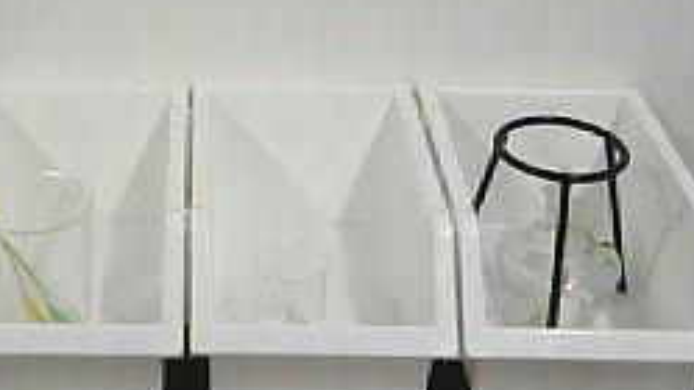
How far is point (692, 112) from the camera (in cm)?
99.4
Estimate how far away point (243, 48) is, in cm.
96.9
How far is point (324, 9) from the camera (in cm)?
95.5
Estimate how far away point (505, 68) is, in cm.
96.6
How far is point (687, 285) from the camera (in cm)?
83.3
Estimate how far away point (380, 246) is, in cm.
97.5
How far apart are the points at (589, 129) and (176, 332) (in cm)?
35.7
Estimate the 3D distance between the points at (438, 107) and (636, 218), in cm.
15.2
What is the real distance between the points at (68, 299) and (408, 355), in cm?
23.9
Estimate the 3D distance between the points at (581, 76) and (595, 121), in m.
0.033
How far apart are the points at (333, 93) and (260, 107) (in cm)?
5.2
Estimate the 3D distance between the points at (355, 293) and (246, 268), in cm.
8.0
